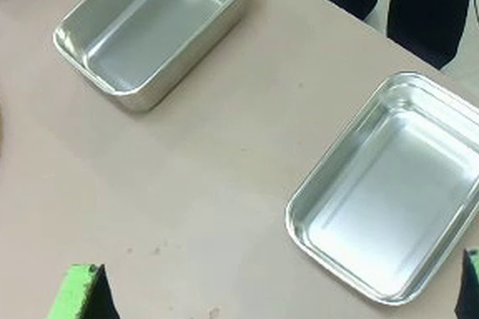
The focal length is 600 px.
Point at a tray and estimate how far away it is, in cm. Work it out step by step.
Location: (385, 206)
Edges: (336, 273), (461, 101)
Size in pixels = √((461 - 336)² + (273 - 101)²) = 213 px
True size ≈ 18.3 cm
Depth = focal length · true size / size in pixels = 600 · 18.3 / 213 = 51.5 cm
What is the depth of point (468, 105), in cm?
50.0
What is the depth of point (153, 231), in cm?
53.5
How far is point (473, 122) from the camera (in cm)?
50.1
